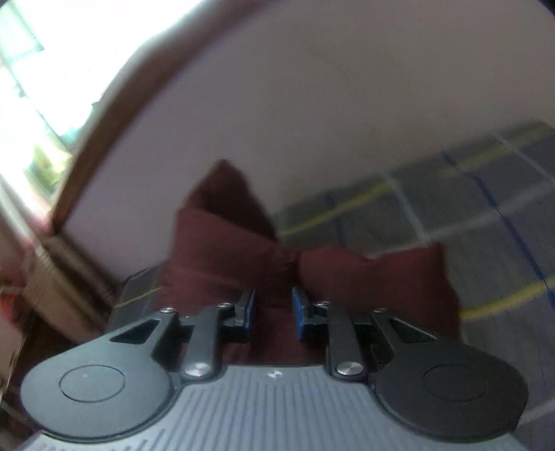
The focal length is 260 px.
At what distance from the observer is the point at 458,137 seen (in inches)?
13.38

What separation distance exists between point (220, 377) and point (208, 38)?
42.7 cm

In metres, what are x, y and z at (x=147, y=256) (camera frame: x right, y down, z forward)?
(-0.369, 0.061, 0.706)

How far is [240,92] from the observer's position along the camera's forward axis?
1.189ft

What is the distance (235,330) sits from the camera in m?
0.09

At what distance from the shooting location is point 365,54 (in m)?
0.29

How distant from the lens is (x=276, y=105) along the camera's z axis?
372 mm

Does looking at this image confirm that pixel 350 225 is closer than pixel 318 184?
Yes

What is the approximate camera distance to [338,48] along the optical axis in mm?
294

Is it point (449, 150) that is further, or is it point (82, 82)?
point (82, 82)

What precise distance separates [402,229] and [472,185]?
120mm

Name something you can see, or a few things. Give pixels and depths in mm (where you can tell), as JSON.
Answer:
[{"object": "bright window", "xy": [51, 69]}, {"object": "checked bedspread", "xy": [450, 214], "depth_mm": 255}]

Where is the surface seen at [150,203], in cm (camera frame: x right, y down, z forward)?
(-28.2, -7.7, 55.5)

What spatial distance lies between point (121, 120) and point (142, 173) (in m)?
0.13

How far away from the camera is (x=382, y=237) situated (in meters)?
0.30

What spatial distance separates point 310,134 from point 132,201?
1.433 ft

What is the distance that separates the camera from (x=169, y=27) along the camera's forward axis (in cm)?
28.9

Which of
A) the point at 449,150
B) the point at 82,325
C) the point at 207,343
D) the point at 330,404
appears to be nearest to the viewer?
the point at 330,404
